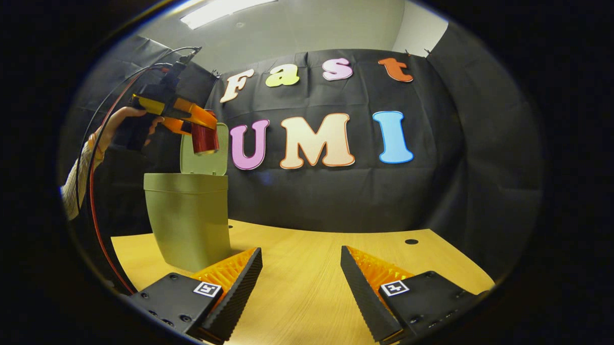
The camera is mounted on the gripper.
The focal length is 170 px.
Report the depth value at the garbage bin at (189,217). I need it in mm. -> Around 273 mm.
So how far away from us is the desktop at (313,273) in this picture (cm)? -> 36.4 cm or so.
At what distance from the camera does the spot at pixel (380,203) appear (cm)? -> That's 69.1 cm.
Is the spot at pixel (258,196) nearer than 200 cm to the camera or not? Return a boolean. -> True
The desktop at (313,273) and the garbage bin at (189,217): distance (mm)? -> Approximately 359 mm.
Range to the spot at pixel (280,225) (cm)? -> Somewhere near 84.8 cm.
